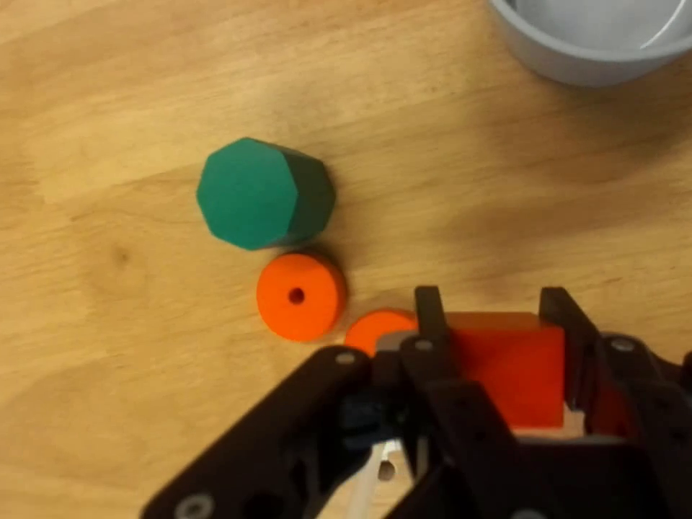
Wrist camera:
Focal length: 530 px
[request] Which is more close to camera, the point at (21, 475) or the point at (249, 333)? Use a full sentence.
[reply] Out of the point at (21, 475) and the point at (249, 333), closest to the camera is the point at (249, 333).
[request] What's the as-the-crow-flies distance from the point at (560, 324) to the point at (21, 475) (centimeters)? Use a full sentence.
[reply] Going straight from the point at (560, 324) to the point at (21, 475) covers 27.6 centimetres.
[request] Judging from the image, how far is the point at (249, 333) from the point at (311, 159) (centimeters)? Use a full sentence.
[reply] The point at (249, 333) and the point at (311, 159) are 8.1 centimetres apart.
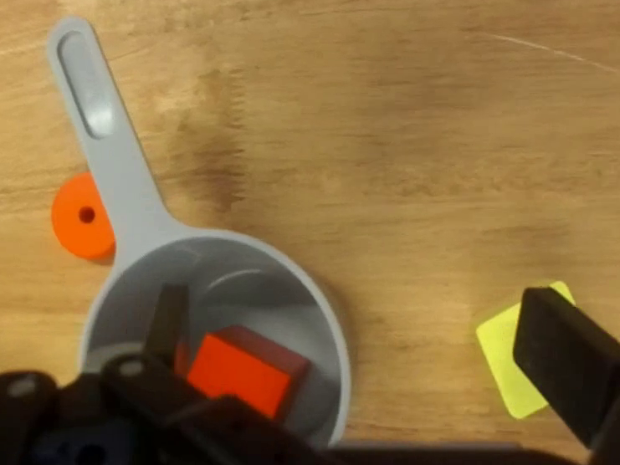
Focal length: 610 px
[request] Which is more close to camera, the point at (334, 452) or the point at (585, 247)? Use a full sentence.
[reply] Out of the point at (334, 452) and the point at (585, 247), closest to the camera is the point at (334, 452).
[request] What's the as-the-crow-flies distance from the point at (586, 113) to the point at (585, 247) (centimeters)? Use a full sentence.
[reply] Going straight from the point at (586, 113) to the point at (585, 247) covers 4.5 centimetres.
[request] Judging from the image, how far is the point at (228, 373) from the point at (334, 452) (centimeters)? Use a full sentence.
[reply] The point at (228, 373) and the point at (334, 452) are 11.0 centimetres apart.
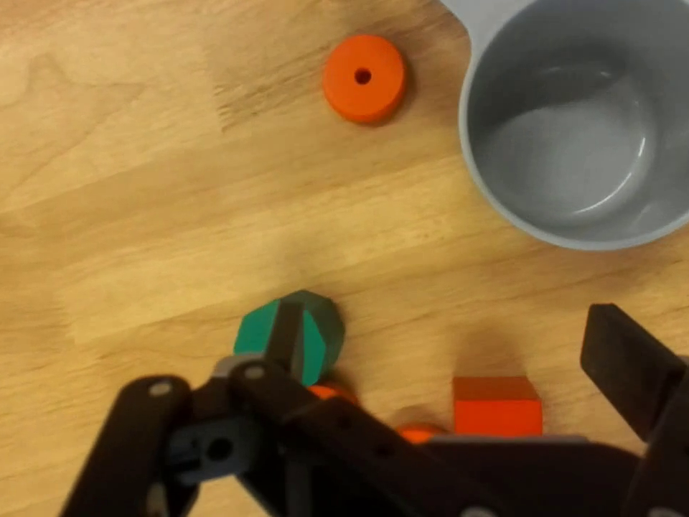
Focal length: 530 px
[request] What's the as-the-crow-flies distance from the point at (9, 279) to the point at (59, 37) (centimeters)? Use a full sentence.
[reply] Going straight from the point at (9, 279) to the point at (59, 37) covers 12.8 centimetres.
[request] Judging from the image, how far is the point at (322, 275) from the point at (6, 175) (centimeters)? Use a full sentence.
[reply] The point at (322, 275) and the point at (6, 175) are 17.7 centimetres apart.
